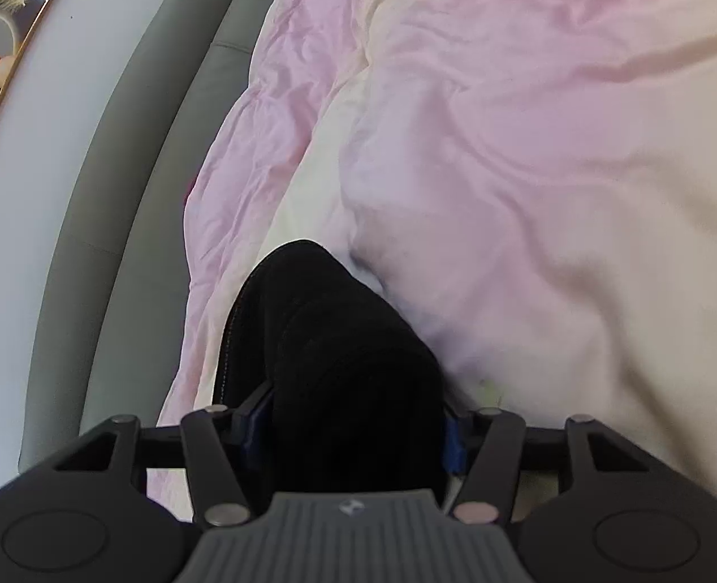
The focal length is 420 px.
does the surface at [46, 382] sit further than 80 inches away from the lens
No

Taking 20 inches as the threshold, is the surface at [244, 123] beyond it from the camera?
Yes

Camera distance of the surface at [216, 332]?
Around 18.9 inches

